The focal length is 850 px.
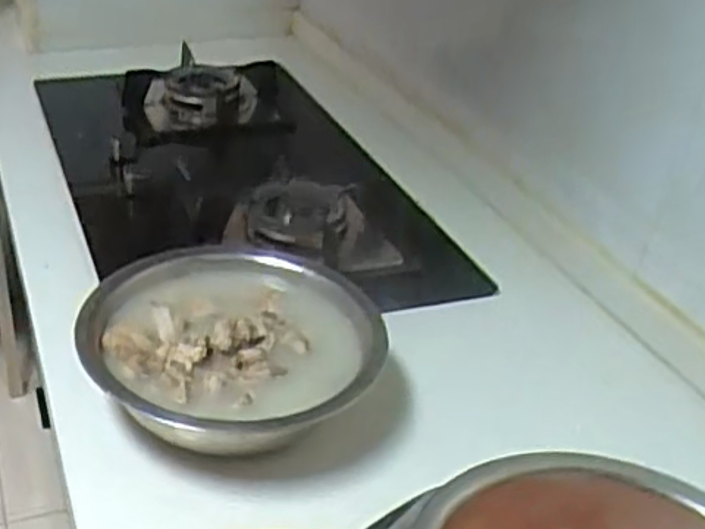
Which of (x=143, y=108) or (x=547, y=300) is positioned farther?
(x=143, y=108)

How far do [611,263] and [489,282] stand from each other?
124mm

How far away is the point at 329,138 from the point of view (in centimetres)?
125.9

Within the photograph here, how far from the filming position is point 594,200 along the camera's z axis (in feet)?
3.12

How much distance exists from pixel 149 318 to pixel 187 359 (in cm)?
8.8

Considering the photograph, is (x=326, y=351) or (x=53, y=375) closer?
(x=326, y=351)

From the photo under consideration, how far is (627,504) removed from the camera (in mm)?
633

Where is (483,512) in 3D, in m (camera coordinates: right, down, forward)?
(0.098, 0.186, 0.648)

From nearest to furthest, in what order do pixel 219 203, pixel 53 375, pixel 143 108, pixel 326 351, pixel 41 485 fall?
1. pixel 326 351
2. pixel 53 375
3. pixel 219 203
4. pixel 143 108
5. pixel 41 485

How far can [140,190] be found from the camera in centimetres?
110.4

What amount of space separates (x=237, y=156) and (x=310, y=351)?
57.5cm

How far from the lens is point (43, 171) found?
4.062 ft

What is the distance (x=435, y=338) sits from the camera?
36.89 inches

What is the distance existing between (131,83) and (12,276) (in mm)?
599

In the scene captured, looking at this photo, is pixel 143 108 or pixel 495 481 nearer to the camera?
pixel 495 481

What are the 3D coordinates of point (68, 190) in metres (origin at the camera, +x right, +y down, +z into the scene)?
(-0.397, -0.105, 1.169)

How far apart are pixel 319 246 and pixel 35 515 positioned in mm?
929

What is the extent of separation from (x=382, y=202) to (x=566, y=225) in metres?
0.23

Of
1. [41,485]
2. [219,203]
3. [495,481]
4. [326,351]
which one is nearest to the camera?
[495,481]

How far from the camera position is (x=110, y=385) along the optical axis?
68.2 centimetres

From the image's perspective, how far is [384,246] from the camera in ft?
3.33

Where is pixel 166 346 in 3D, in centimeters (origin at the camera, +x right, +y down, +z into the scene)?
(-16.2, 7.0, 72.8)

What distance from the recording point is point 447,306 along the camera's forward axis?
95.5cm
